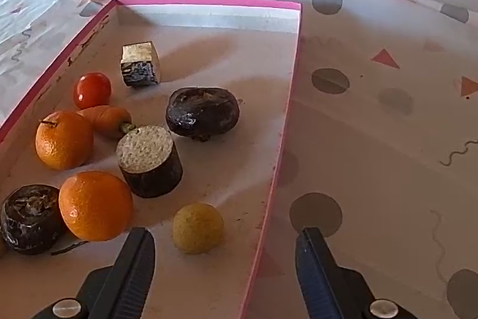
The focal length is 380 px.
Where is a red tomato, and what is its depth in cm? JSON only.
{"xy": [94, 88], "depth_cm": 26.6}
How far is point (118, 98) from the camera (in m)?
0.286
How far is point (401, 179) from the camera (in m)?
0.223
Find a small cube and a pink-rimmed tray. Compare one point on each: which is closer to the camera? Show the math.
Small cube: pixel (138, 63), depth: about 27.1 cm
Pink-rimmed tray: pixel (233, 43), depth: about 32.3 cm
Compare the depths: 27.1 < 32.3
Closer to the camera: small cube
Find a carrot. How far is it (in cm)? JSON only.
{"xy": [111, 121], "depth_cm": 24.4}
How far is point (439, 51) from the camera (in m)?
0.313
